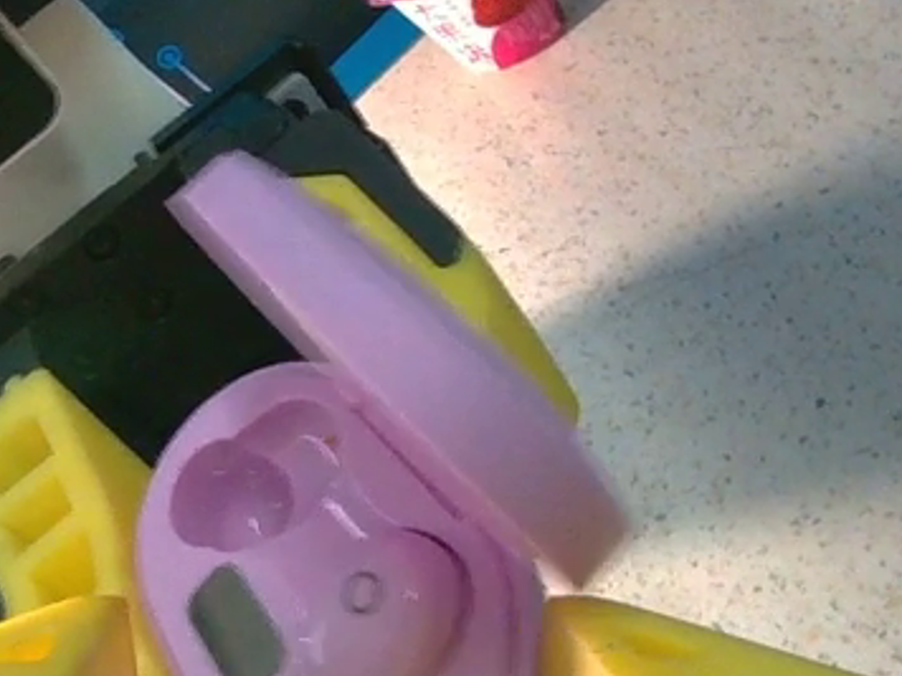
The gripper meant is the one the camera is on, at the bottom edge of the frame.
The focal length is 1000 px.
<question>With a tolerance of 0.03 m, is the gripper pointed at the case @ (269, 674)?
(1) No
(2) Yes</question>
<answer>2</answer>
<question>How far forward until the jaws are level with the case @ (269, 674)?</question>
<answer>6 mm</answer>
